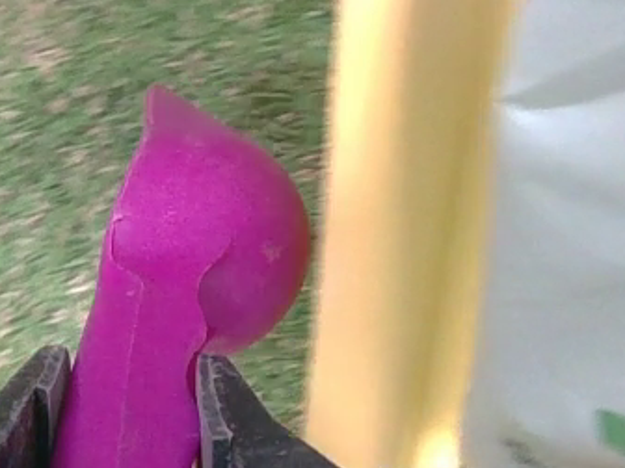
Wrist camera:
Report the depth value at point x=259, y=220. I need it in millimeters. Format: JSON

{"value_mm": 183}

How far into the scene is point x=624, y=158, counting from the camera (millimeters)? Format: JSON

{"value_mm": 89}

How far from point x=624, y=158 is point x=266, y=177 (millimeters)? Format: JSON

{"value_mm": 111}

